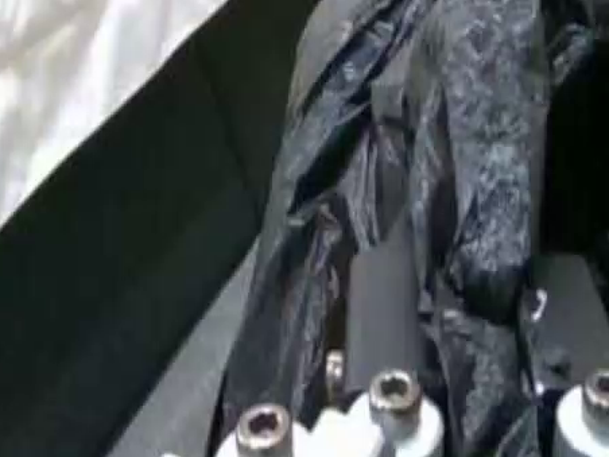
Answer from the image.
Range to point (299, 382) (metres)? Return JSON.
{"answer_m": 0.134}
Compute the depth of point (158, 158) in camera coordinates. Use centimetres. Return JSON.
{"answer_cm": 45.1}
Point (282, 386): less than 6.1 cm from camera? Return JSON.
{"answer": false}
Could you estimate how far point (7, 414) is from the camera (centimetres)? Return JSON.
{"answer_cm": 34.7}
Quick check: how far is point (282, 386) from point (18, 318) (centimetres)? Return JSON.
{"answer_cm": 26.1}
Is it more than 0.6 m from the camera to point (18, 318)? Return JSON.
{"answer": false}
